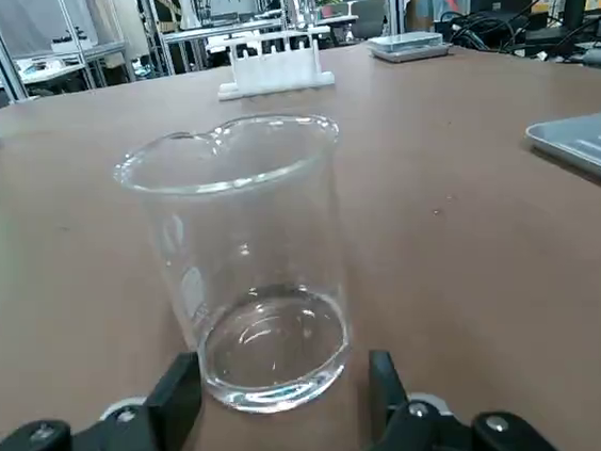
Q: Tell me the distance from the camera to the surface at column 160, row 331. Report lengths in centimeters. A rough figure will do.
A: 21
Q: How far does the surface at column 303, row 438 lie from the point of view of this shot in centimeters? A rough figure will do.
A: 15
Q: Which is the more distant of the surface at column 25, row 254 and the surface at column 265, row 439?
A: surface at column 25, row 254
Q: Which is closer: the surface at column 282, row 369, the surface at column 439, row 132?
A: surface at column 282, row 369
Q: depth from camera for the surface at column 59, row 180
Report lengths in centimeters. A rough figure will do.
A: 47
